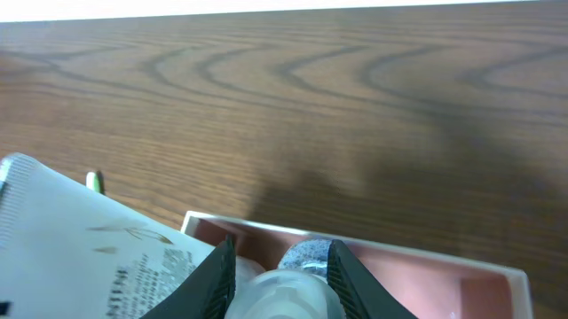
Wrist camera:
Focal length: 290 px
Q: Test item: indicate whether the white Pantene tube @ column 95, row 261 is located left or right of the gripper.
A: Left
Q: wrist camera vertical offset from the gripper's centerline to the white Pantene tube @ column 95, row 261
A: 4 millimeters up
